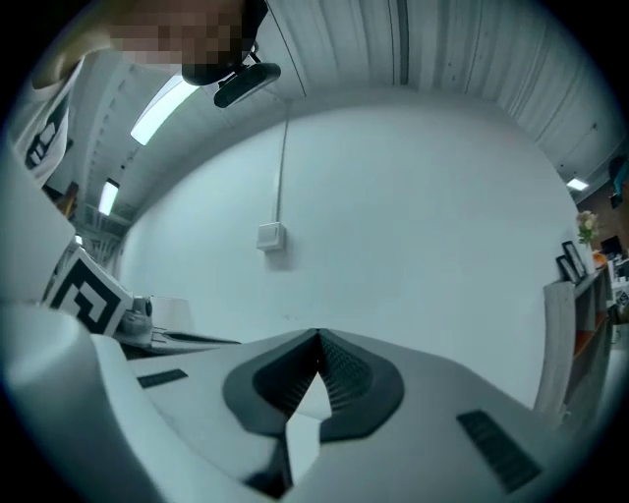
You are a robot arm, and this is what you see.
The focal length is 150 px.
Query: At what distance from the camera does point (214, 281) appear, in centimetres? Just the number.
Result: 57.2
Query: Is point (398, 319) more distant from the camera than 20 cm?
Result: yes
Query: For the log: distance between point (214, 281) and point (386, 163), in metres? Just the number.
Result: 0.879
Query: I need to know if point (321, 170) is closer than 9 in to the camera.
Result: no
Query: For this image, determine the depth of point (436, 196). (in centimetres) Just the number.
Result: 42.8
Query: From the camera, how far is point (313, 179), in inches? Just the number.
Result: 22.5
